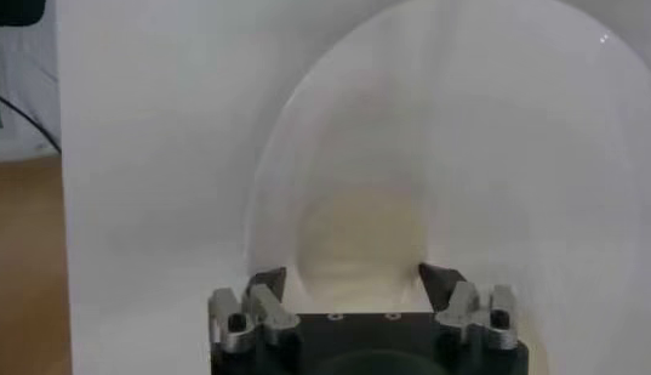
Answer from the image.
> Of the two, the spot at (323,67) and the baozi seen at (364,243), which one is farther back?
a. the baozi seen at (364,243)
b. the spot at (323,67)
a
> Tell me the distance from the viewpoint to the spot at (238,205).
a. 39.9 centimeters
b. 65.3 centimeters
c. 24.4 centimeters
c
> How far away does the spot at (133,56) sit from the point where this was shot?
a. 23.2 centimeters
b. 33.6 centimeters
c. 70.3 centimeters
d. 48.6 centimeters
a
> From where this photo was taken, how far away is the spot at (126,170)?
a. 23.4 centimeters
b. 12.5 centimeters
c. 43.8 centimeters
a
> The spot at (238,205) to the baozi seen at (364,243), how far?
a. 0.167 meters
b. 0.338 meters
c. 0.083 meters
c
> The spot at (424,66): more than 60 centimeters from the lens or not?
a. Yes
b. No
b
